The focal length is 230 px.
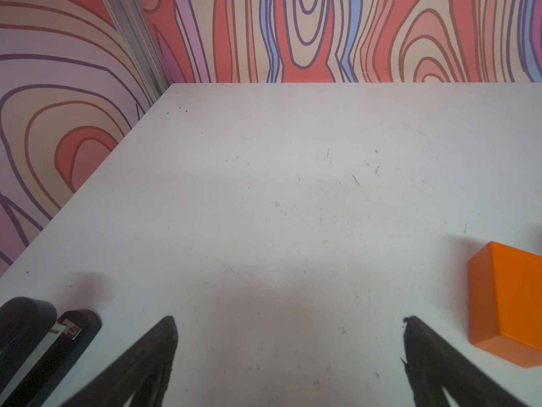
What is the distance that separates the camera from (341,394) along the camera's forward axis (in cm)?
13.4

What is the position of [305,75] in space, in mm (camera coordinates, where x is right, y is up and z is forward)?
(61, 211, 393)

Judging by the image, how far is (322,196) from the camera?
225 mm

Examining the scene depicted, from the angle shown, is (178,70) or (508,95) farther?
(178,70)

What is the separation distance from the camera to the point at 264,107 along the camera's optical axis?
34.2 centimetres

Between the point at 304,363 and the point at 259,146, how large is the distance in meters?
0.218

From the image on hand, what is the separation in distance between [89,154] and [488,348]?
459 millimetres

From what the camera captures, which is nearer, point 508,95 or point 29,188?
point 29,188

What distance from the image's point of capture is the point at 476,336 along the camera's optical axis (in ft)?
0.441

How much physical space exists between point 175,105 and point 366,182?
1.020 feet

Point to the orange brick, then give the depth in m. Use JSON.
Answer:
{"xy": [514, 303], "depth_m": 0.123}

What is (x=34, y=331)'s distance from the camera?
0.455 feet

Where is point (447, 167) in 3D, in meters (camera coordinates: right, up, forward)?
(0.190, 0.036, 0.229)

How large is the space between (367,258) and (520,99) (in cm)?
33.5

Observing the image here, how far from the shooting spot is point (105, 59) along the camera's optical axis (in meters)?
0.348

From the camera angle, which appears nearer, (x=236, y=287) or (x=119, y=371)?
(x=119, y=371)

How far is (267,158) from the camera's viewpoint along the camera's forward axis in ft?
0.887

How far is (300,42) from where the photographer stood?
359 millimetres
